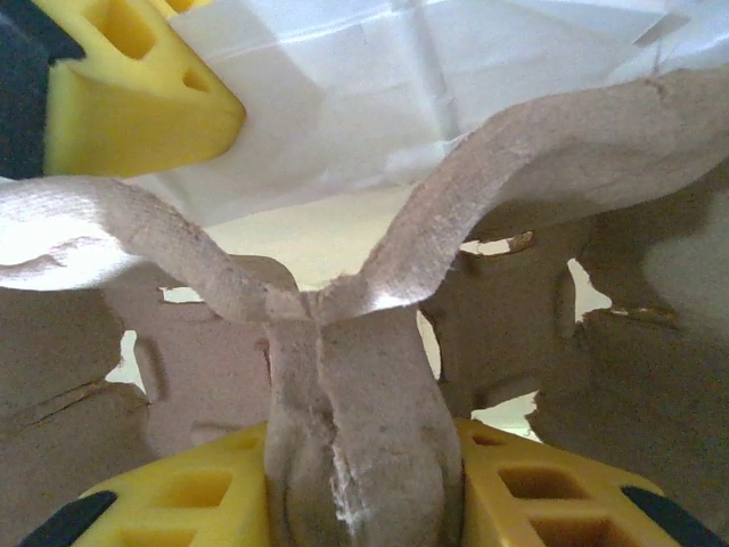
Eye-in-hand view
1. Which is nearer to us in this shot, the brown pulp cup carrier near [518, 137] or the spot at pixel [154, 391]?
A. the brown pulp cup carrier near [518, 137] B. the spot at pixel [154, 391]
A
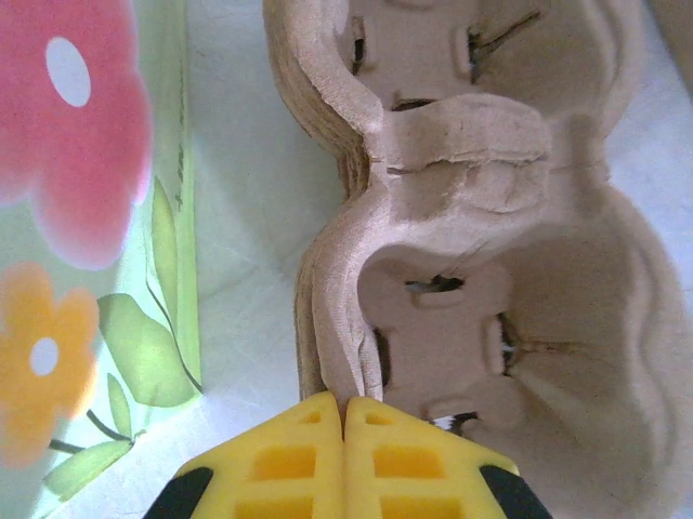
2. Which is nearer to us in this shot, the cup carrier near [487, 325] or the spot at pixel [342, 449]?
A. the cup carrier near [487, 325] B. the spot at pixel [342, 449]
B
